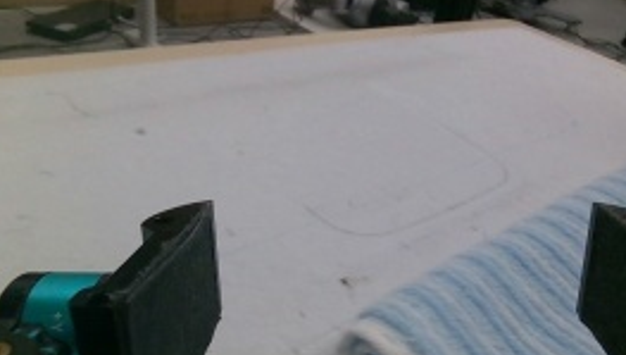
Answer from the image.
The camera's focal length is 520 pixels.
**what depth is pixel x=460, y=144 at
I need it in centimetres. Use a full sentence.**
Pixel x=460, y=144 lies at roughly 34.8 cm from the camera.

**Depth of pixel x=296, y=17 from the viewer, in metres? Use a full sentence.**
Pixel x=296, y=17 appears at a camera distance of 2.630 m.

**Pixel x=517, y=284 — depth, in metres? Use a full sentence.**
In camera coordinates, pixel x=517, y=284 has a depth of 0.225 m.

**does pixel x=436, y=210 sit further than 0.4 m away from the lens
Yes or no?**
No

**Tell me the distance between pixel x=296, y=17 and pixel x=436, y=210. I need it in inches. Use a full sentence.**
The distance from pixel x=296, y=17 to pixel x=436, y=210 is 98.1 in.

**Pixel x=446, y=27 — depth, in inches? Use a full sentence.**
Looking through the camera, pixel x=446, y=27 is about 23.4 in away.

